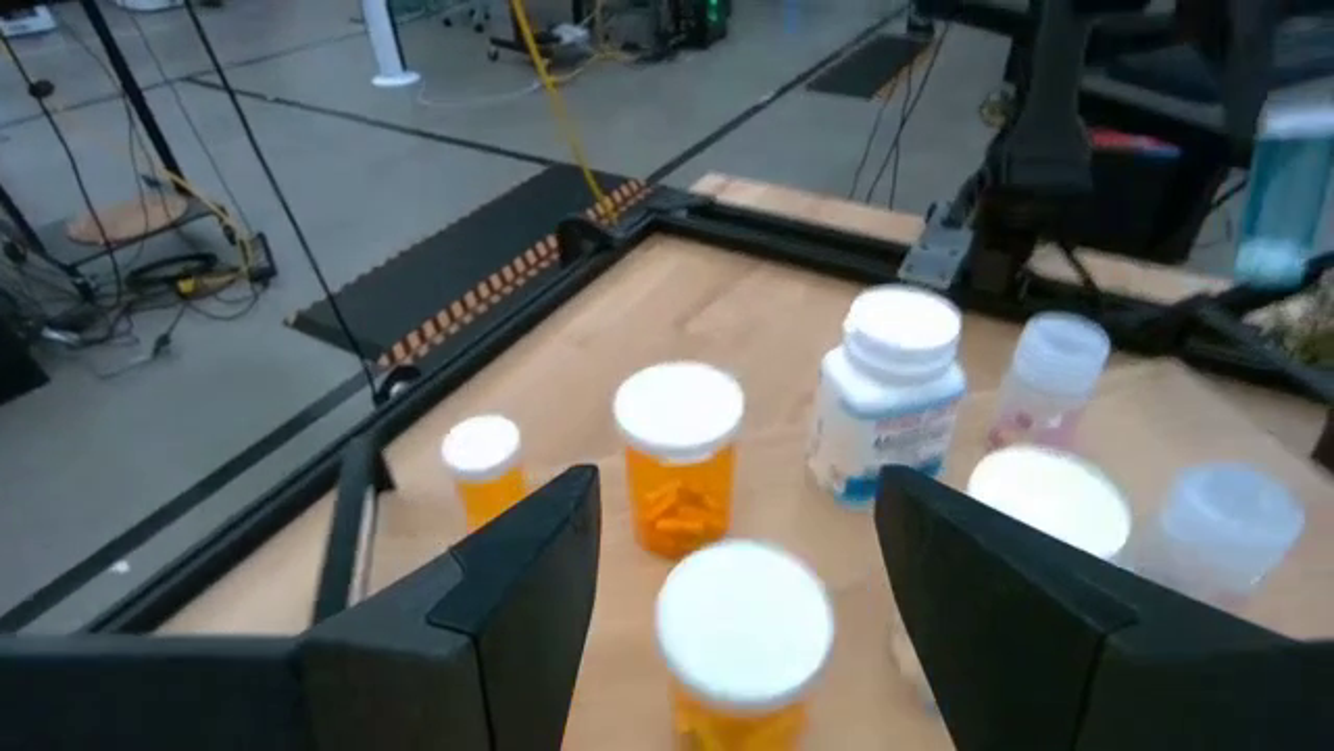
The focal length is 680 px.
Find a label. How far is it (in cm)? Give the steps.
Location: (897, 437)
Edges: (812, 444), (947, 450)
Size in the image = sqrt((947 - 812)**2 + (450 - 444)**2) = 135 px
Actual size ~ 5.3 cm
Depth = focal length * actual size / size in the image = 680 * 5.3 / 135 = 26.7 cm
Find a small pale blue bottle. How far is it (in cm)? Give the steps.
Location: (1295, 134)
Edges: (1274, 286), (1303, 102)
Size in the image = sqrt((1303 - 1274)**2 + (286 - 102)**2) = 186 px
Actual size ~ 6.6 cm
Depth = focal length * actual size / size in the image = 680 * 6.6 / 186 = 24.1 cm
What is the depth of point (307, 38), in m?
5.034
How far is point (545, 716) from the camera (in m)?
0.082
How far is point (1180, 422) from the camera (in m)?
0.322
